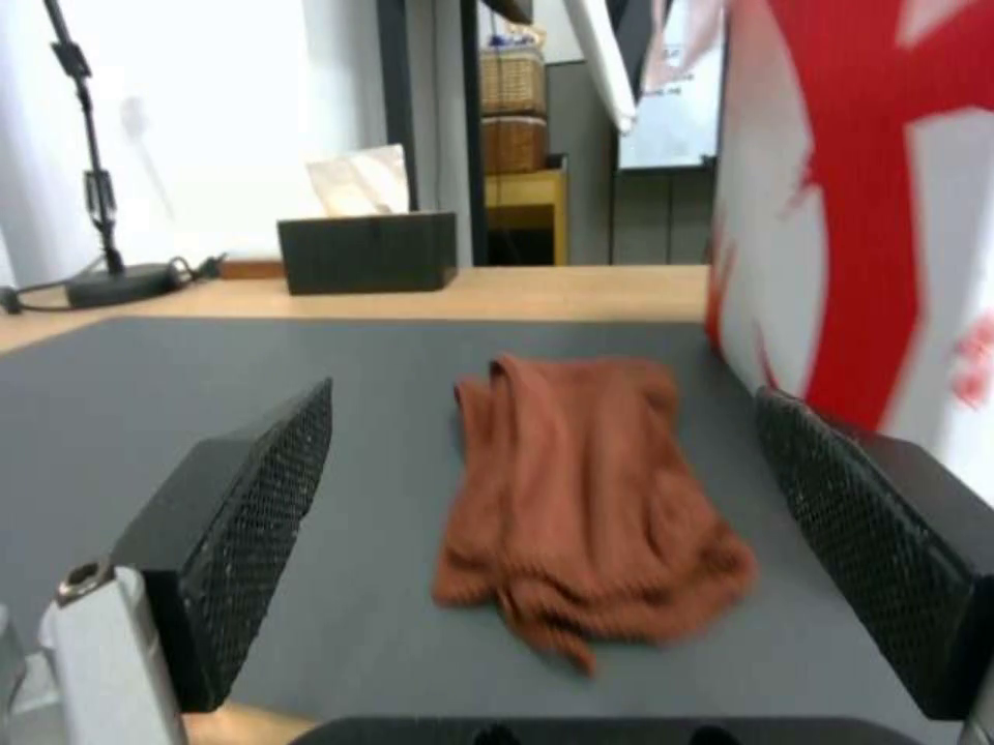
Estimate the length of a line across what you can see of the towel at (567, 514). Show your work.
True span ~ 12.5 cm
Opposite edges: (449, 512), (724, 518)
Apparent span = sqrt((724 - 449)**2 + (518 - 512)**2) = 275 px
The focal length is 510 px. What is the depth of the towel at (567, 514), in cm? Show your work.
Depth = focal length * true span / apparent span = 510 * 12.5 / 275 = 23.2 cm
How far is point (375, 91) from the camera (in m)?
1.023
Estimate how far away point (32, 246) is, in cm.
100.7
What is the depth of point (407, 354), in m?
0.482
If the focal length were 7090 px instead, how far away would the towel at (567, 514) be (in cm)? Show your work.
Depth = focal length * true span / apparent span = 7090 * 12.5 / 275 = 322.3 cm
